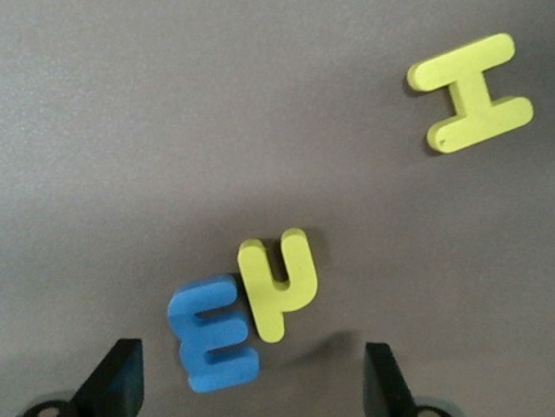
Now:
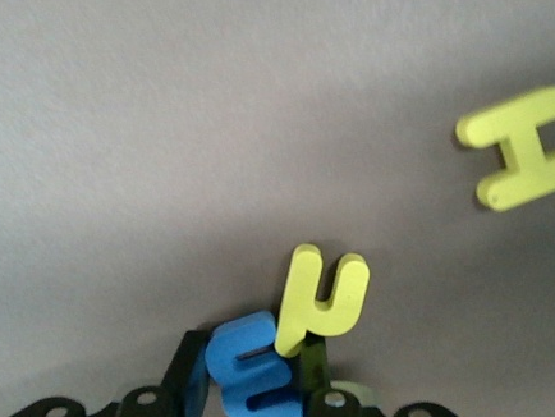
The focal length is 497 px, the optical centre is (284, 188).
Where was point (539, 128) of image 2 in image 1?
[484, 72]
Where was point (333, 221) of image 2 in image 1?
[288, 168]
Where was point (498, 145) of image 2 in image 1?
[446, 90]
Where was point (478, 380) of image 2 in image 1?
[432, 320]
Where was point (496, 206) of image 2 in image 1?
[444, 149]
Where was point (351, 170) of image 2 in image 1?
[305, 117]
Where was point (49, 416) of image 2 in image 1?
on the gripper
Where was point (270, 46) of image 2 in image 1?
out of view
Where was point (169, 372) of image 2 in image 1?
on the gripper
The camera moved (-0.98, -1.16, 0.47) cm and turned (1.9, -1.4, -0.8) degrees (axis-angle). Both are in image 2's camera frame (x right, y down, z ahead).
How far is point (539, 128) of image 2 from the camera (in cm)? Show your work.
Same point in image 1: (484, 72)
Lens distortion: small
With the camera's turn undone = (484, 72) rotated by (-1.9, 1.4, 0.8) degrees = (498, 91)
Shift in x = 498 - 539 = -41 px
Pixels from centre = 498 - 284 = 214 px
Depth = (focal length * move right - pixels from centre * move ahead) / shift = (497 * (-0.98) - 214 * 0.47) / (-41) = (-487.06 - 100.58) / (-41) = -587.64 / (-41) = 14.3 cm
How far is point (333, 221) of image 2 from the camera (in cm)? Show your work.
Same point in image 1: (288, 168)
Lens distortion: small
With the camera's turn undone = (288, 168) rotated by (-1.9, 1.4, 0.8) degrees = (300, 185)
Shift in y = 185 - 221 = -36 px
Pixels from centre = 185 - 188 = -3 px
Depth = (focal length * move down - pixels from centre * move ahead) / shift = (497 * (-1.16) - (-3) * 0.47) / (-36) = (-576.52 - (-1.41)) / (-36) = -575.11 / (-36) = 16.0 cm
